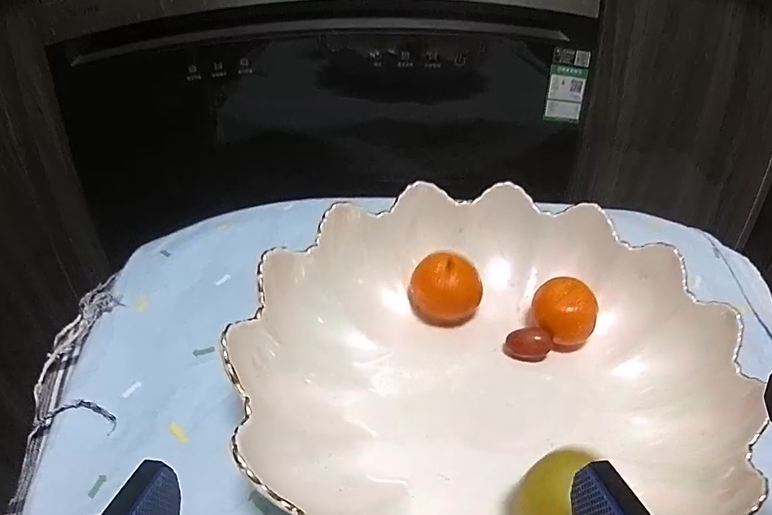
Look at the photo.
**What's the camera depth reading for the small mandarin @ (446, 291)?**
11.9 in

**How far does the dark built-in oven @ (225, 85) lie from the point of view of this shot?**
17.8 in

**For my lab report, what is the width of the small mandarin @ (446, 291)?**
1.8 in

